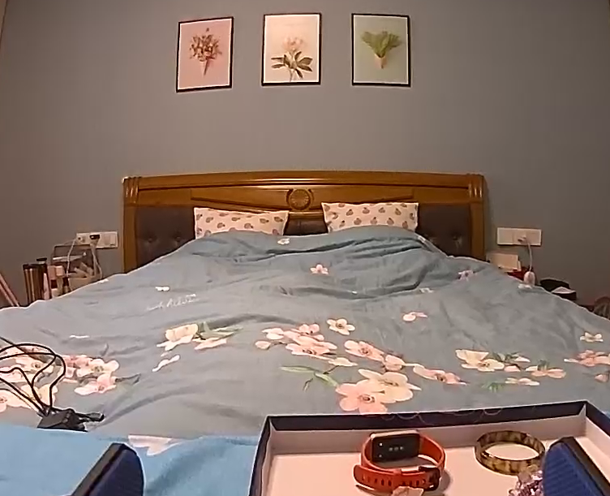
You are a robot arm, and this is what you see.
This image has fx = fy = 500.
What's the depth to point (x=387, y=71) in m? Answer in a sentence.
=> In camera coordinates, point (x=387, y=71) has a depth of 2.41 m.
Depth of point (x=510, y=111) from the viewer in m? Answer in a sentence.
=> The image puts point (x=510, y=111) at a depth of 2.40 m.
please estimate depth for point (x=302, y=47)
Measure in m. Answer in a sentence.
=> Point (x=302, y=47) sits 2.42 m from the camera.
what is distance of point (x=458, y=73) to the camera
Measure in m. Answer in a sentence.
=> The scene depth at point (x=458, y=73) is 2.40 m.
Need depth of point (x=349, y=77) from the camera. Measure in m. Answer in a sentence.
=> From the viewpoint of this photo, point (x=349, y=77) is 2.43 m away.
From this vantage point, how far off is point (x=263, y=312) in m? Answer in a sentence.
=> In camera coordinates, point (x=263, y=312) has a depth of 1.07 m.
